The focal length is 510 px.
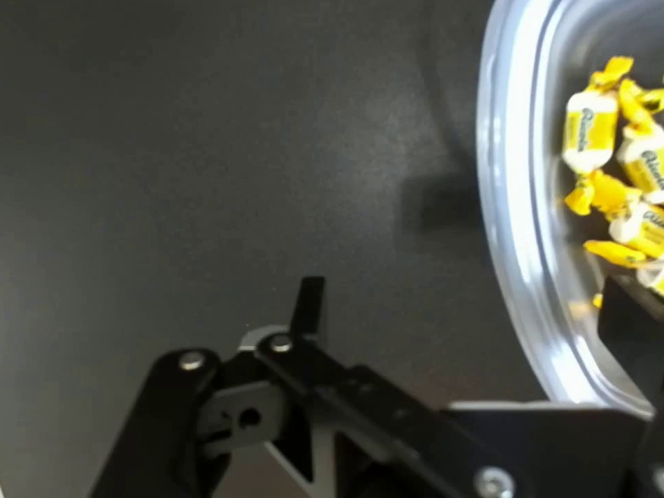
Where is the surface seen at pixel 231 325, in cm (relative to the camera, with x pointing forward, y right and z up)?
(27.6, -5.3, -4.1)

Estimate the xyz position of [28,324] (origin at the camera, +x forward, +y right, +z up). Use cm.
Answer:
(33.7, -19.1, -4.8)

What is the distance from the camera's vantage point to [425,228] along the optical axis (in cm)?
22.0

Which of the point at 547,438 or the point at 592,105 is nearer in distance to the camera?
the point at 547,438

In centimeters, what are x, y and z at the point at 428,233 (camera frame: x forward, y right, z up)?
(22.0, 4.2, 0.7)

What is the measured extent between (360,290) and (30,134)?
20.0 cm

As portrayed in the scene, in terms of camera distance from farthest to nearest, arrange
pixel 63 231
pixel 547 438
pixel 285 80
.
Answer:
1. pixel 63 231
2. pixel 285 80
3. pixel 547 438

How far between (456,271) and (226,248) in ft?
0.38

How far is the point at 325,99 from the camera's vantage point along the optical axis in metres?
0.22

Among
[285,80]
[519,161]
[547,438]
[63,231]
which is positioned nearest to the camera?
[547,438]

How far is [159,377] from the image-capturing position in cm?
10.6

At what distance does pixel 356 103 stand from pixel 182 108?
88 millimetres

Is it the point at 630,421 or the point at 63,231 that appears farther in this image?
the point at 63,231

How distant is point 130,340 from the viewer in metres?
0.31

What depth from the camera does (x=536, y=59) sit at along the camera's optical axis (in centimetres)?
16.5

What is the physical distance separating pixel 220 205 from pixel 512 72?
0.499 ft

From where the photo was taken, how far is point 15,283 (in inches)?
13.00

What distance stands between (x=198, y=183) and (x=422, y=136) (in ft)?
0.38

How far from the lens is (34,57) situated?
0.27 metres

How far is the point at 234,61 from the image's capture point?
0.756 feet

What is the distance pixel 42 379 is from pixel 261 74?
257 mm

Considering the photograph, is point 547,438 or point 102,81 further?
point 102,81

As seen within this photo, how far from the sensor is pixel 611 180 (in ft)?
0.57
